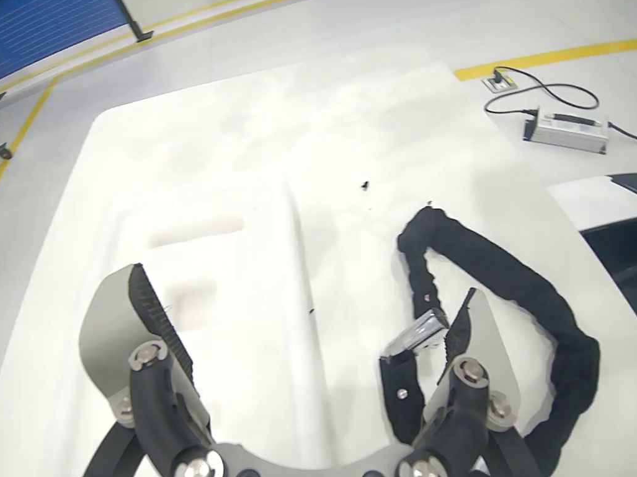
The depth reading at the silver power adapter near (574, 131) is 102 centimeters.
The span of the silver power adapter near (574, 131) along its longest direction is 28 centimeters.
